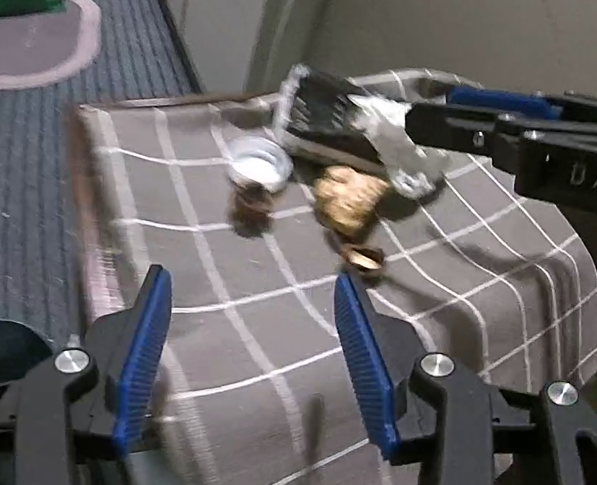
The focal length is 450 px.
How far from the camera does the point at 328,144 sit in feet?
0.751

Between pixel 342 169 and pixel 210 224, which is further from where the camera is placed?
pixel 342 169

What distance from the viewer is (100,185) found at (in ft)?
0.594

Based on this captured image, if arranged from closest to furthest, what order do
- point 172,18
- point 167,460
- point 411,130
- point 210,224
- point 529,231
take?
point 167,460 < point 411,130 < point 210,224 < point 529,231 < point 172,18

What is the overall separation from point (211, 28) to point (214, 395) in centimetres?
81.1

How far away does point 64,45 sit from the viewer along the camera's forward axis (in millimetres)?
947

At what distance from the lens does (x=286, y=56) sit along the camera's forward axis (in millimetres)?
618

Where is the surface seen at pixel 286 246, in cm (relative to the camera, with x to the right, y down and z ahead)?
(-0.5, 0.2, 20.9)

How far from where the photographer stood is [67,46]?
94.7 centimetres

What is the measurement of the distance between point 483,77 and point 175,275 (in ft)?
1.040

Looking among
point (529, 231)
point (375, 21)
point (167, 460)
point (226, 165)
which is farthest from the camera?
point (375, 21)

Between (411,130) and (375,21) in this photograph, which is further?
(375,21)

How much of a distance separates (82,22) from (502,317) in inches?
49.96

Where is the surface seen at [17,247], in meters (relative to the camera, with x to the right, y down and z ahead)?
(-0.447, 0.024, 0.613)

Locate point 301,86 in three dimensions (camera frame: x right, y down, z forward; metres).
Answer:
(0.002, -0.087, 0.237)

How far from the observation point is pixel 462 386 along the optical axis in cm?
7.5

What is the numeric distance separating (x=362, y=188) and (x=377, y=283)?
4.7cm

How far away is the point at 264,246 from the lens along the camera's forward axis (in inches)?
8.09

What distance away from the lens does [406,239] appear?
23.3 centimetres

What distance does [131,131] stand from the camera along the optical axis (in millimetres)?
206

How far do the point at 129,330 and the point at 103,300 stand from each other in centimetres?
7.3

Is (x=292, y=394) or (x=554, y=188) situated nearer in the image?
(x=554, y=188)

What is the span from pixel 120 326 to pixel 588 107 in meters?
0.202
